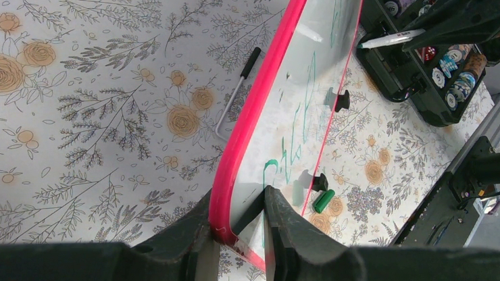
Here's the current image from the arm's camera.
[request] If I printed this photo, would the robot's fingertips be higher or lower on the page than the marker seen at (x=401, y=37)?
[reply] Lower
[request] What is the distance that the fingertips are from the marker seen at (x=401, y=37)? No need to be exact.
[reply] Roughly 11 inches
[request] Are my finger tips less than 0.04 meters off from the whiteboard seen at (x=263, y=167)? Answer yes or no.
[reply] Yes
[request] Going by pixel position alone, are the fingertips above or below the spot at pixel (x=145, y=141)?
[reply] Below
